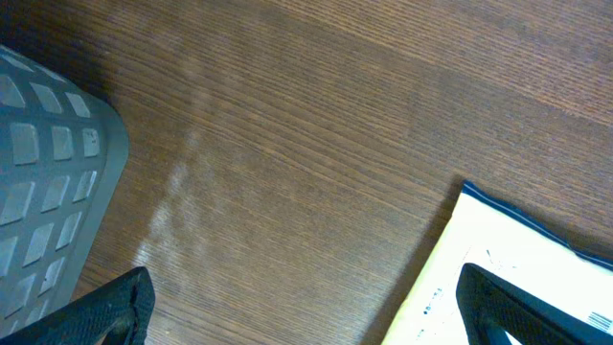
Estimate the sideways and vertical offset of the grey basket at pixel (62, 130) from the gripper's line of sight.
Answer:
left 13.8 centimeters / up 1.7 centimeters
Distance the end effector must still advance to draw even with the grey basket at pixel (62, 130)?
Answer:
9.7 centimeters
